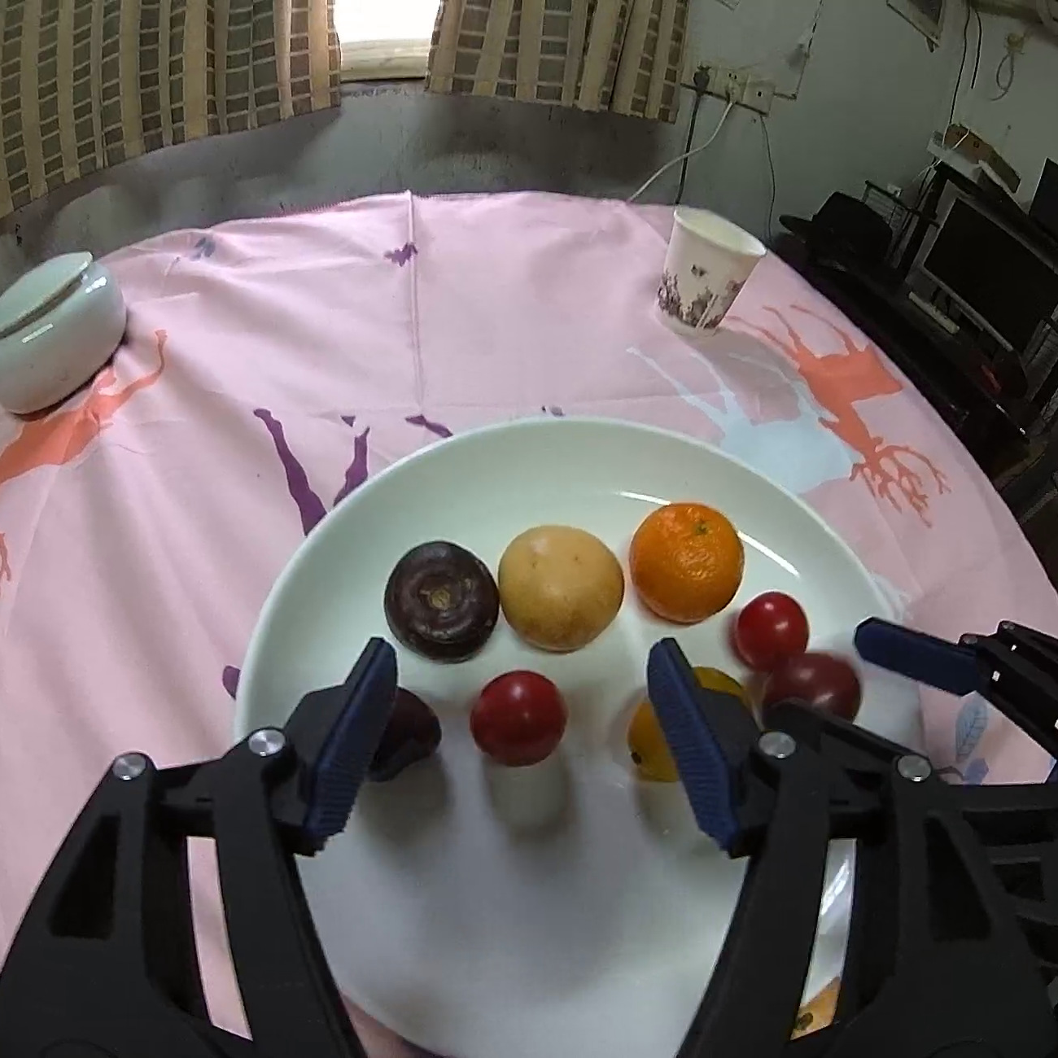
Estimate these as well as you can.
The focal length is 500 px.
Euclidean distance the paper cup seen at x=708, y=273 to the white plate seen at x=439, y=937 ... 38.6 centimeters
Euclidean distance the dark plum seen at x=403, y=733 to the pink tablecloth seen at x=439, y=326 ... 26.1 centimeters
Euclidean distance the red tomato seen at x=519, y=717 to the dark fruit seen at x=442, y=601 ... 4.9 centimeters
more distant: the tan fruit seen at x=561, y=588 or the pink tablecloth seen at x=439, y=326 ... the pink tablecloth
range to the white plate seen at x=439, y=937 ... 11.4 centimeters
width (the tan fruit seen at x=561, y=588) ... 4.6 centimeters
